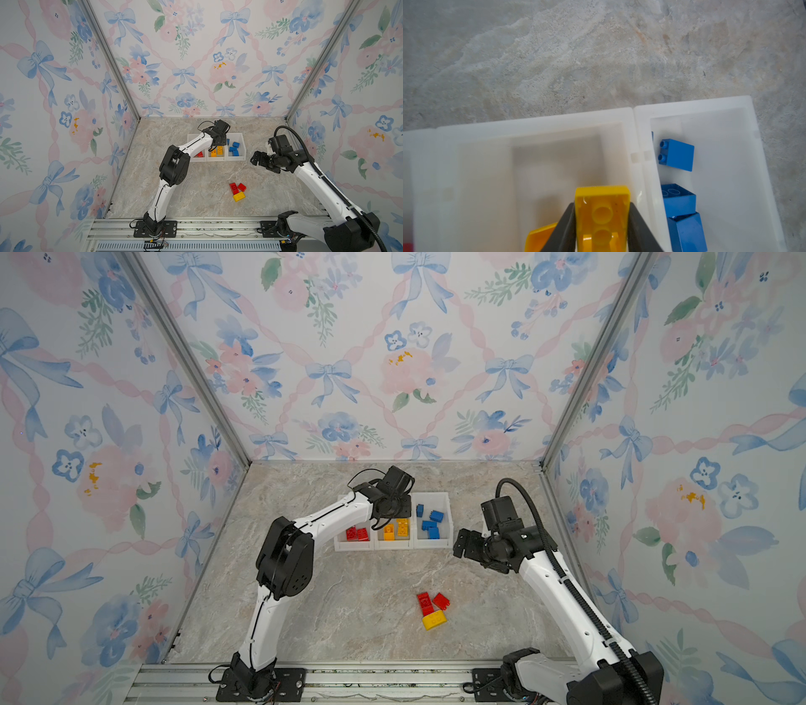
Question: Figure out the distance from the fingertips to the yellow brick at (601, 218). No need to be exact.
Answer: approx. 16 mm

